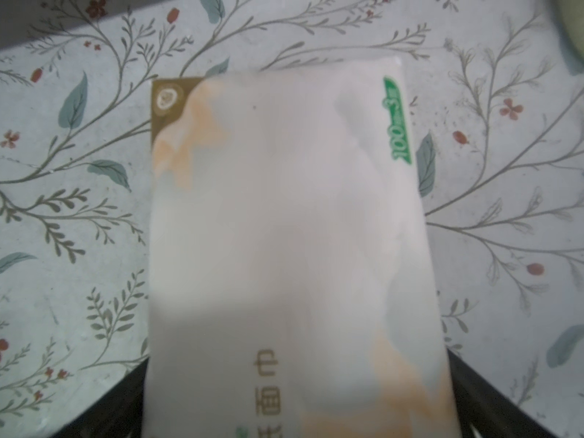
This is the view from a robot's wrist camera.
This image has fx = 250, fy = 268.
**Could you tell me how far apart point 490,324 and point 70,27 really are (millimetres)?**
281 mm

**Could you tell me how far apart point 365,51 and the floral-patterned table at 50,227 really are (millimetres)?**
196 mm

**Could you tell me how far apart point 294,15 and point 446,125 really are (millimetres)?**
107 mm

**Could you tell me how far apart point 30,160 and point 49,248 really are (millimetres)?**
49 mm

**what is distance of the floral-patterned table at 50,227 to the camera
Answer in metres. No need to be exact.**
0.14 m

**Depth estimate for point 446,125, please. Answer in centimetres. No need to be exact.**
13 cm

